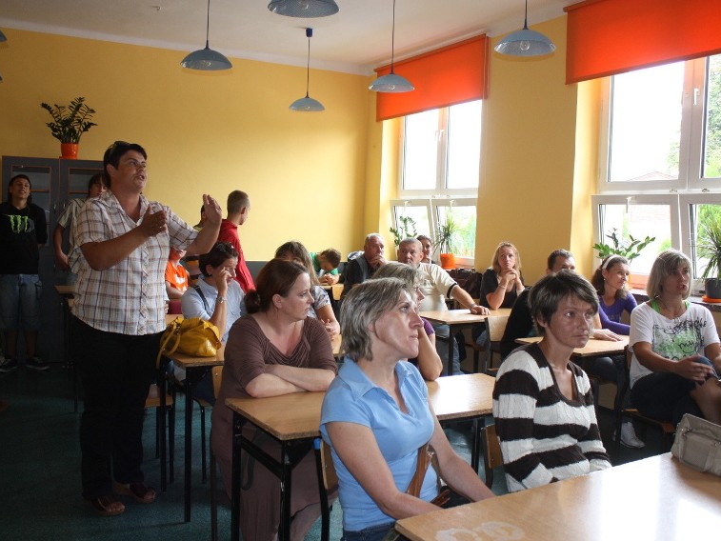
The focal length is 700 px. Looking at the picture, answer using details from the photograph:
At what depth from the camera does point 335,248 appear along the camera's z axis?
9050 millimetres

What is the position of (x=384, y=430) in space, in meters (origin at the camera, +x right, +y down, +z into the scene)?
(0.07, 0.45, 1.94)

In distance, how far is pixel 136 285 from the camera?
10.4 feet

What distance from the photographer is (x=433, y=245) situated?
8187mm

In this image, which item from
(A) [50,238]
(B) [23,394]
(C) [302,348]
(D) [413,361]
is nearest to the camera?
(C) [302,348]

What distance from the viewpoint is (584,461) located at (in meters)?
2.22

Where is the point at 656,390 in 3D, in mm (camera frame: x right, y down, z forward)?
(1609, 655, 3819)

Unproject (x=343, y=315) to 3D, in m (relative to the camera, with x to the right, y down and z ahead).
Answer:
(-0.05, 0.14, 2.13)

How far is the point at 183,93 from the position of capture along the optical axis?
7.91m

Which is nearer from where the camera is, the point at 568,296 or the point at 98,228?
the point at 568,296

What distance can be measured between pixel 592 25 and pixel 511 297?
2.39 meters

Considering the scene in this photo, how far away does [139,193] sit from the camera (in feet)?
10.9

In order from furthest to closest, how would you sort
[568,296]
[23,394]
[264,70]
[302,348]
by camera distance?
[264,70] → [23,394] → [302,348] → [568,296]

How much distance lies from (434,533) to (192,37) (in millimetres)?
7208

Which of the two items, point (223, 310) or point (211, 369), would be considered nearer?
point (211, 369)

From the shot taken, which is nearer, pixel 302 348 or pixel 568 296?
pixel 568 296

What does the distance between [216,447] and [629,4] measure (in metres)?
4.85

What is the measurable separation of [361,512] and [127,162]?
2001mm

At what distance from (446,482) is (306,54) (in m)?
7.13

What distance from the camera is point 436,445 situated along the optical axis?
2151 mm

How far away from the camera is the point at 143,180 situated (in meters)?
3.22

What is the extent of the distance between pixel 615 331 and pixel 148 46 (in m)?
5.79

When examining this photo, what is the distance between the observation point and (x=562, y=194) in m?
6.24
